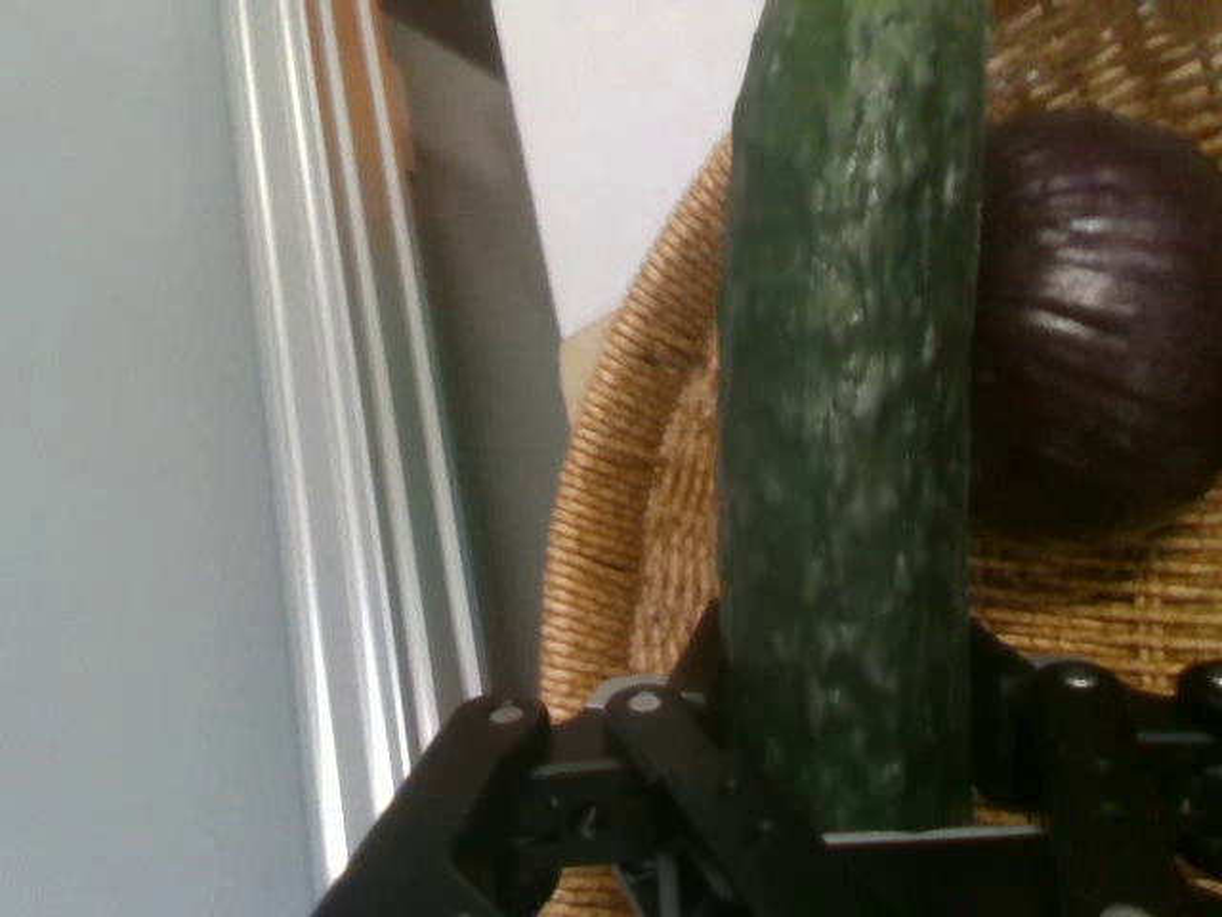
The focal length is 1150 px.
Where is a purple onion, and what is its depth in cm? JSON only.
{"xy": [1098, 316], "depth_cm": 19.5}
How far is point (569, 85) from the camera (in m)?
0.349
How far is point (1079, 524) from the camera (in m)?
0.215
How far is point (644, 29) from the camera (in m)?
0.335
